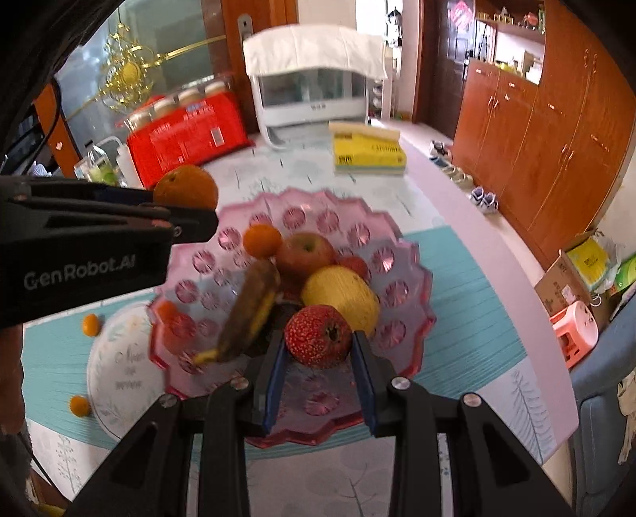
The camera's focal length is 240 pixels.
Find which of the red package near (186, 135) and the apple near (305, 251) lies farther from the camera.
the red package
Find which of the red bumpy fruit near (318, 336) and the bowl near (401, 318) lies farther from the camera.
the bowl
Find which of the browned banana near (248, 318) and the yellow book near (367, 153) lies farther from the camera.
the yellow book
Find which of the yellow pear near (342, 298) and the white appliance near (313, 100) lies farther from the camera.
the white appliance
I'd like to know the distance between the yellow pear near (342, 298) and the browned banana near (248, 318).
7.4 centimeters
